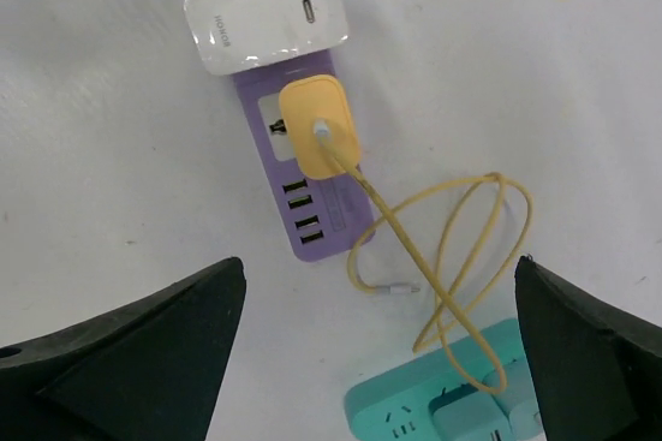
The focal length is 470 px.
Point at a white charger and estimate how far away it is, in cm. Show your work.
Position in the image: (268, 21)
Edges: (193, 37), (342, 3)
Span in the image = √((342 - 193)² + (37 - 3)²) = 153 px
Real span ≈ 5.3 cm
Depth = focal length · real span / span in the image = 470 · 5.3 / 153 = 16.3 cm
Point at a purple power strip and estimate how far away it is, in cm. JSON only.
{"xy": [329, 214], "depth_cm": 25.7}
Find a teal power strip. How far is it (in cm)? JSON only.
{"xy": [391, 406], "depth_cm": 32.4}
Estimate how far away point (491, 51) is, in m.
0.282
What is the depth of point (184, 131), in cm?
25.1
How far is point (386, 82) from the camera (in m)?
0.272
